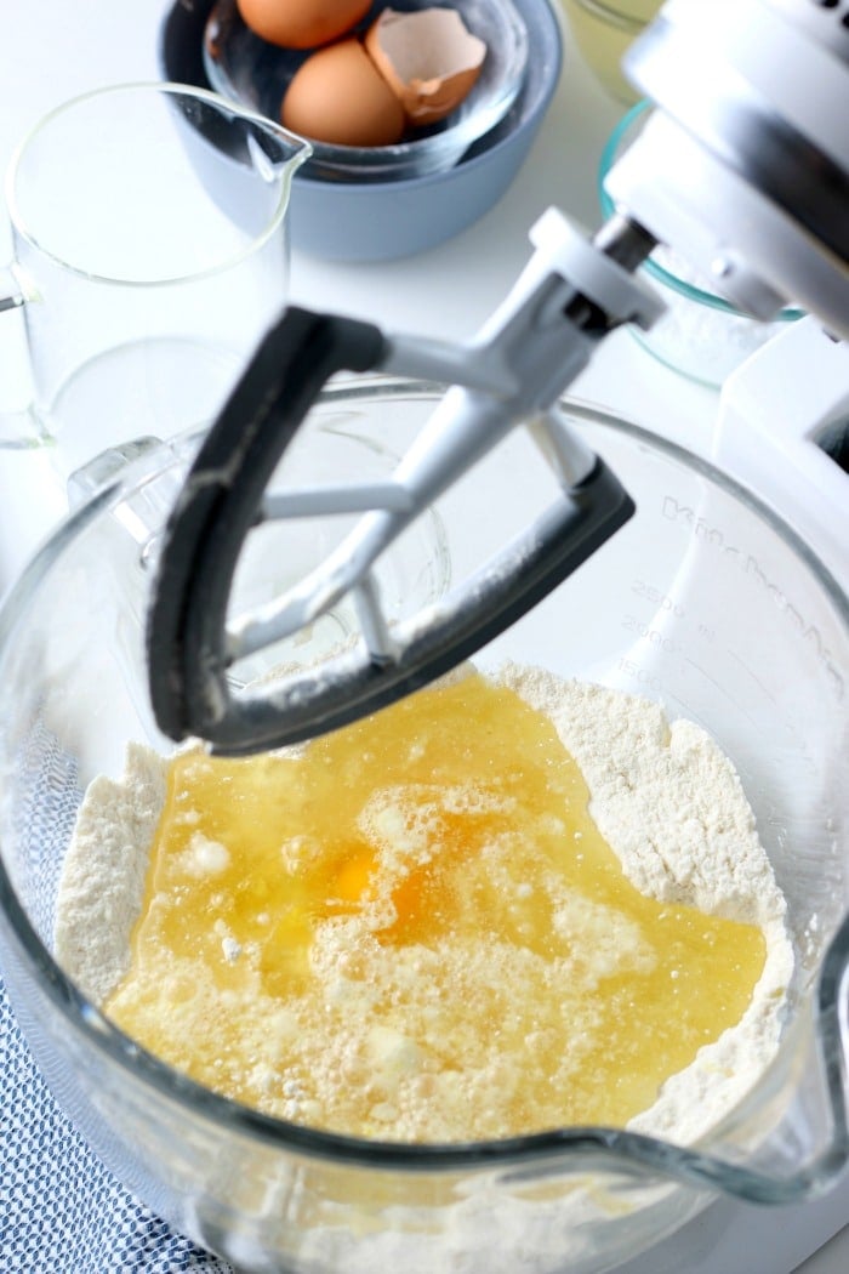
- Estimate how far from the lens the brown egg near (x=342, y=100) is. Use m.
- 0.970 metres
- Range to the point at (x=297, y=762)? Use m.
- 0.854 metres
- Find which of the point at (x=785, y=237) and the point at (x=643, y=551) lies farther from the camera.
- the point at (x=643, y=551)
